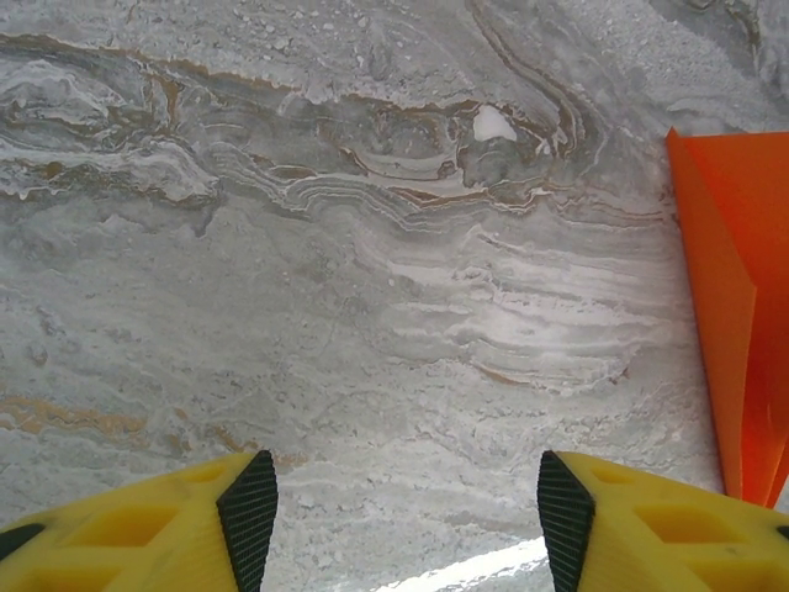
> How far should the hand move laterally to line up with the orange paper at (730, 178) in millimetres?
Right 161 mm.
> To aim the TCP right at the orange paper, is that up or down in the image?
Up.
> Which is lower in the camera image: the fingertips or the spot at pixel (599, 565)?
The spot at pixel (599, 565).
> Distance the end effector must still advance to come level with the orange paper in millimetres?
174 mm.
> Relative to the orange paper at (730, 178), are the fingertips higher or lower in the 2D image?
Lower.
